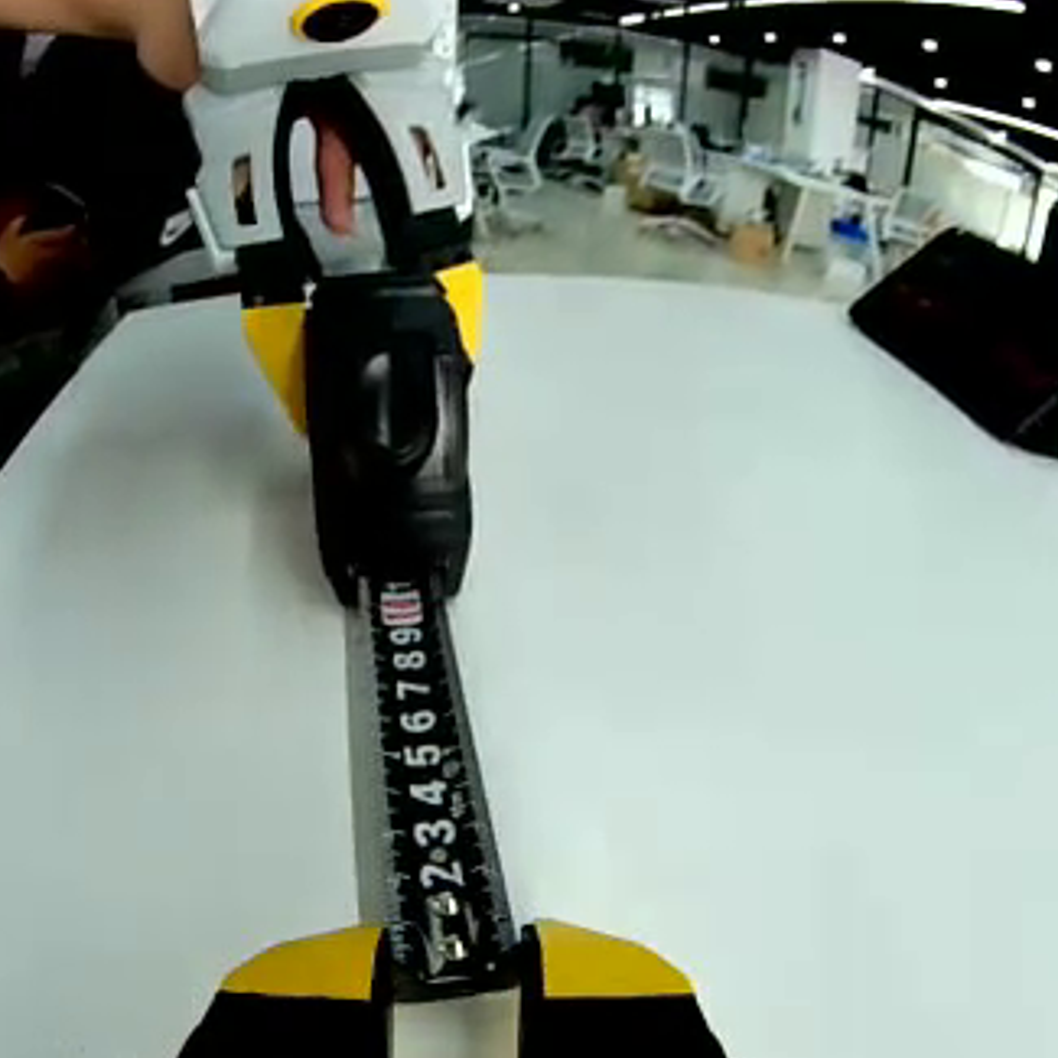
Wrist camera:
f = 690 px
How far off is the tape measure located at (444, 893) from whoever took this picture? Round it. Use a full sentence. The camera sees the tape measure located at (444, 893) at a depth of 0.12 meters.
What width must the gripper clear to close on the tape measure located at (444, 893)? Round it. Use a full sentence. A grasp on the tape measure located at (444, 893) requires a jaw opening of about 0.02 meters.
